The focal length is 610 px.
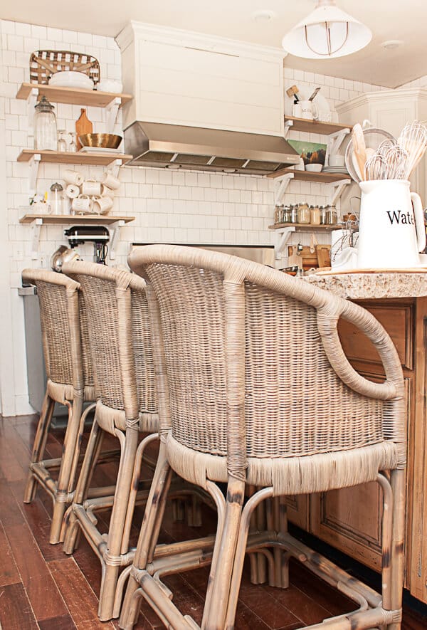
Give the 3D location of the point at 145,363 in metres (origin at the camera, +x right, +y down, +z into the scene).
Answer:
(-0.19, 0.13, 1.67)

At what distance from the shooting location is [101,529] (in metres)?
2.25

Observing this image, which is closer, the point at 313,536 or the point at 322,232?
the point at 313,536

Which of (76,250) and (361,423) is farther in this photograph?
(76,250)

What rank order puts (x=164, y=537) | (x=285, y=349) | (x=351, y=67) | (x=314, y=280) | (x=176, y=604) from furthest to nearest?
1. (x=351, y=67)
2. (x=164, y=537)
3. (x=176, y=604)
4. (x=314, y=280)
5. (x=285, y=349)

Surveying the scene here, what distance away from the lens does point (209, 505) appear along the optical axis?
2064 mm

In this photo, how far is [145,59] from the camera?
4668mm

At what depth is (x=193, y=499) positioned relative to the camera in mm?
2248

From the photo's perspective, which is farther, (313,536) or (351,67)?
(351,67)

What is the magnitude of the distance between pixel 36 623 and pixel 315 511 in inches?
33.3

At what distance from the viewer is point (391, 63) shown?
5641mm

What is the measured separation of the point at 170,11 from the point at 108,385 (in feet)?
11.7

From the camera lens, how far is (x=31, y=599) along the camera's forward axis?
5.75 ft

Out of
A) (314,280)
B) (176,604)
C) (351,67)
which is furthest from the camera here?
(351,67)

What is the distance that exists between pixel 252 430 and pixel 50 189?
375cm

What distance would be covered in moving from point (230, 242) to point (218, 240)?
12 centimetres

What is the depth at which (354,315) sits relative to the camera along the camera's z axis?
115cm

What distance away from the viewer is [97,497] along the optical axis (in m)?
2.33

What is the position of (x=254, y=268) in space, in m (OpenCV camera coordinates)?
(0.07, -0.08, 1.08)

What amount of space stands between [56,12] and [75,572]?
3941 millimetres

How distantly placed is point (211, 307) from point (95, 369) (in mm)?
839

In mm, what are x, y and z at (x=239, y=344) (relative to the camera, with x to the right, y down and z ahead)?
(47, 54, 1111)

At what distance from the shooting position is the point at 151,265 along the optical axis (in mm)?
1250
